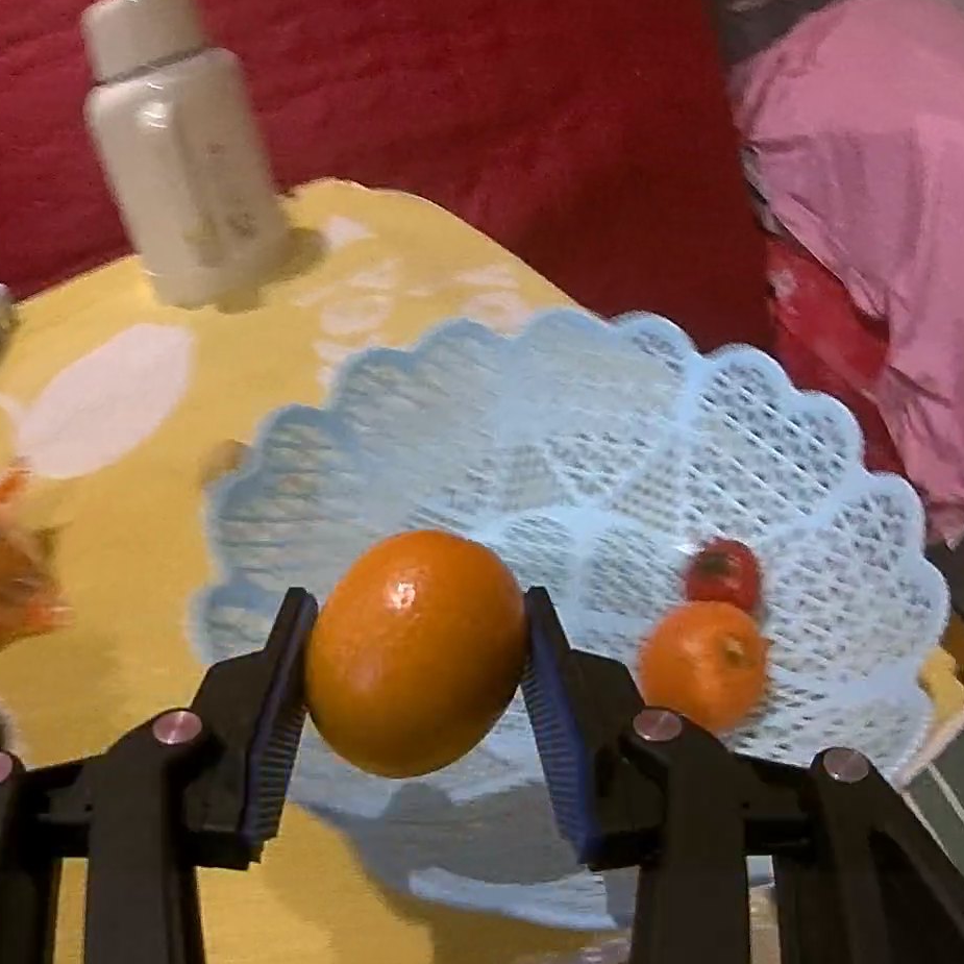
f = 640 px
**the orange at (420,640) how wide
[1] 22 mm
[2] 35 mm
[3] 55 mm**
2

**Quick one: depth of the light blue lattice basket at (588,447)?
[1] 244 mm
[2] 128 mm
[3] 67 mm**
1

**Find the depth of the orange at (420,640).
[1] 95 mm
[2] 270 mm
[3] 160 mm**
1

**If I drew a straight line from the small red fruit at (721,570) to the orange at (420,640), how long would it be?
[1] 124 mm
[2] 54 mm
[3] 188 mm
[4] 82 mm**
1

